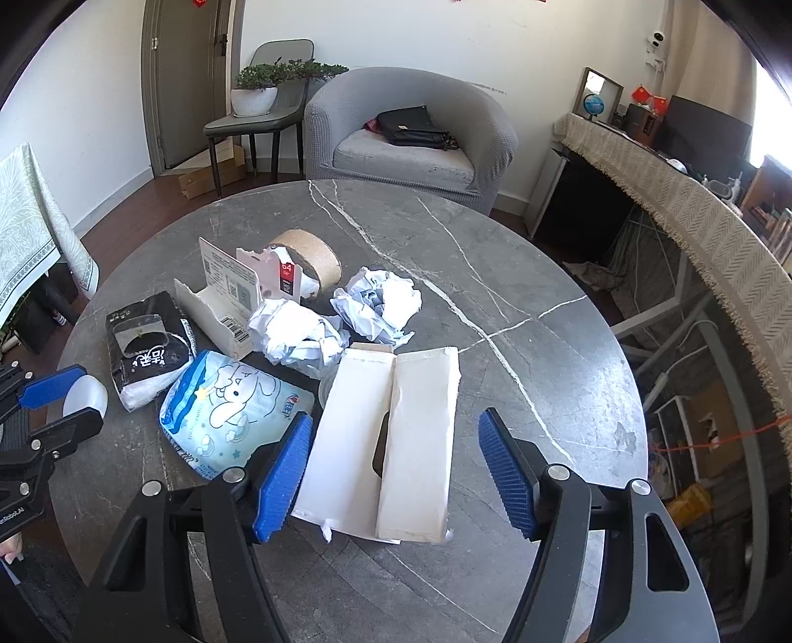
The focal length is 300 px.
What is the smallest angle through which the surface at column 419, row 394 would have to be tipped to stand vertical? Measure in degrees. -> 69
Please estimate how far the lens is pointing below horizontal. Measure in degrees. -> 48
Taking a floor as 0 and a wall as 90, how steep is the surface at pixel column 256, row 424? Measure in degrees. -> 12
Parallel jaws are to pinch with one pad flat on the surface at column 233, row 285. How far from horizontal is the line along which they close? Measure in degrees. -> 11
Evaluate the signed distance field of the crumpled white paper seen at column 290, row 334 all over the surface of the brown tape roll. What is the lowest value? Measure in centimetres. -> 3.1
